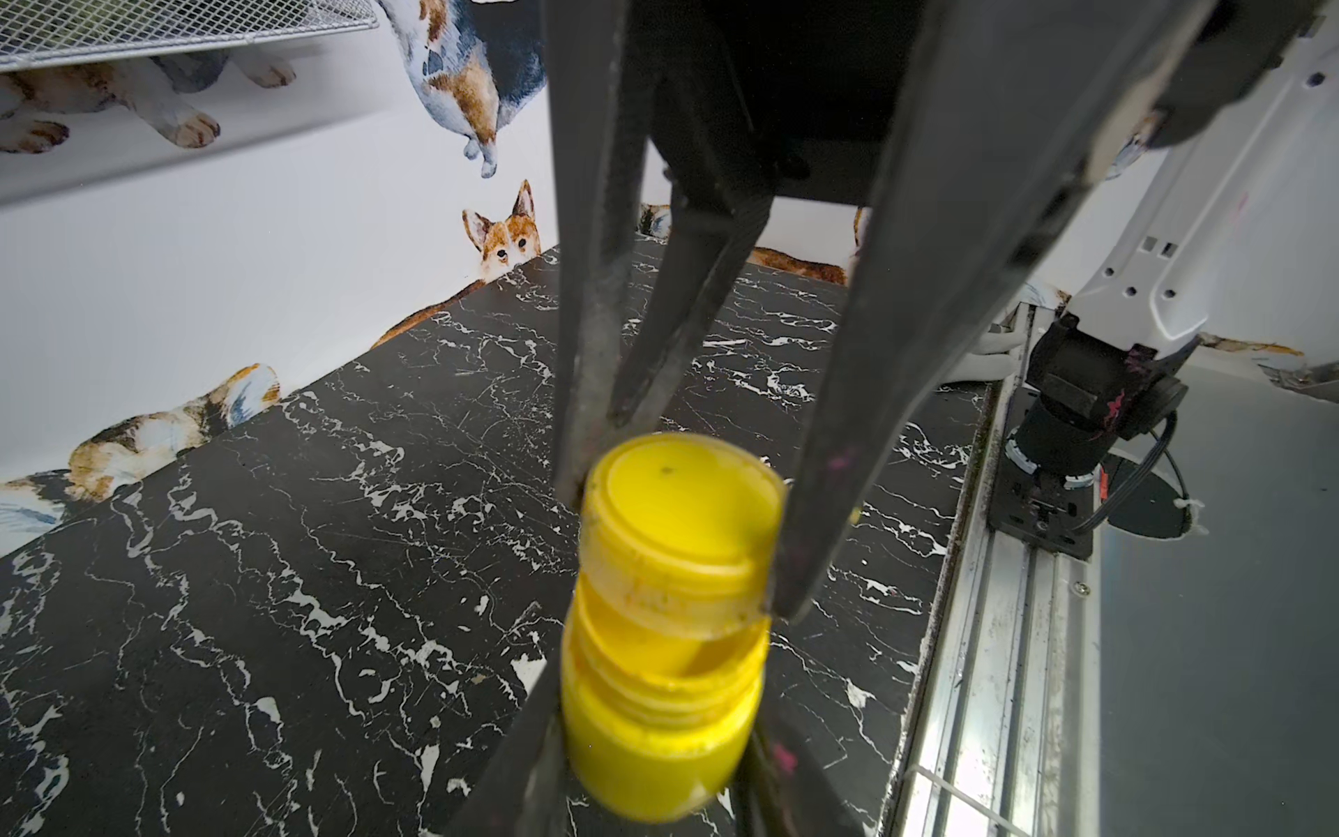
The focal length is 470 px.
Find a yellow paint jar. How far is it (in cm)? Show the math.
Location: (662, 521)
Opposite edges: (568, 613), (768, 642)
Size in the image = sqrt((768 - 568)**2 + (642 - 613)**2) = 202 px
Real size ~ 3.0 cm
Depth = focal length * real size / size in the image = 470 * 3.0 / 202 = 7.0 cm
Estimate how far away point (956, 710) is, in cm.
30.8
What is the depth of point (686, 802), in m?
0.071
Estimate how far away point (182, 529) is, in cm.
43.1
